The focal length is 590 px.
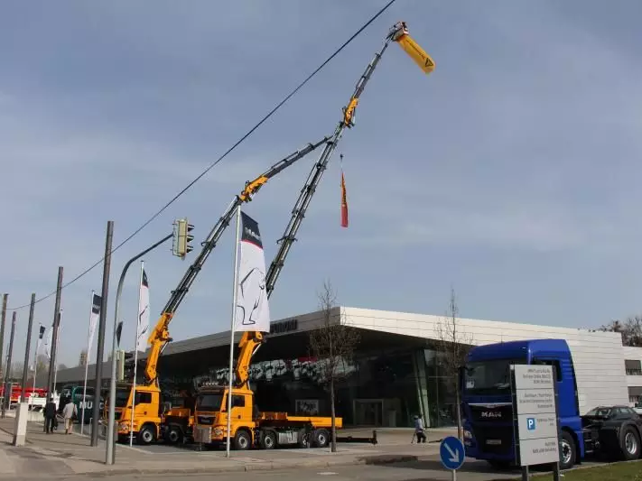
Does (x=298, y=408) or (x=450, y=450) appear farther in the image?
(x=298, y=408)

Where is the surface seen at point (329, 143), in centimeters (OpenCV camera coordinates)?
(43, -513, 3124)

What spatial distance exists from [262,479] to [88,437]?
823 inches

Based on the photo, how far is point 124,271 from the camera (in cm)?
2014

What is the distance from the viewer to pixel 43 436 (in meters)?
32.2

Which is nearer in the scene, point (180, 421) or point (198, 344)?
point (180, 421)

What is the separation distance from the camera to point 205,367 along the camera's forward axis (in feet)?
259

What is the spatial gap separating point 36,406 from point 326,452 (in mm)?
47914

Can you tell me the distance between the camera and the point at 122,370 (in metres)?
20.0

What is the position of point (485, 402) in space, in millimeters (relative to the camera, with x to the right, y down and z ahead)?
(4596, 4524, 16470)

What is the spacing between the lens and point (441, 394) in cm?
4638

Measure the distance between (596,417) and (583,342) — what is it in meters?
34.1

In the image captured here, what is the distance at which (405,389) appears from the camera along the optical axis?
46.4 m

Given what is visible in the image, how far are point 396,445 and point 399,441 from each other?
3.03m

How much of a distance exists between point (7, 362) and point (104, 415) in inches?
500

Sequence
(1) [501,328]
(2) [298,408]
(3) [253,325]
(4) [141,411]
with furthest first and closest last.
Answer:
(2) [298,408] → (1) [501,328] → (4) [141,411] → (3) [253,325]

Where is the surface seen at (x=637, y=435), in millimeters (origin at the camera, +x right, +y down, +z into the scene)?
(10619, 6539, 19762)

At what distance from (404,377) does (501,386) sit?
3108cm

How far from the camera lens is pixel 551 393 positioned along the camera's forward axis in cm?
1173

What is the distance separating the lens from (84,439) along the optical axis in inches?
1205

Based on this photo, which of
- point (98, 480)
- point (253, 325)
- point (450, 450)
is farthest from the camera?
point (253, 325)

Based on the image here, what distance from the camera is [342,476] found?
55.7 feet

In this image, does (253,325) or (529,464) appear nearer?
(529,464)
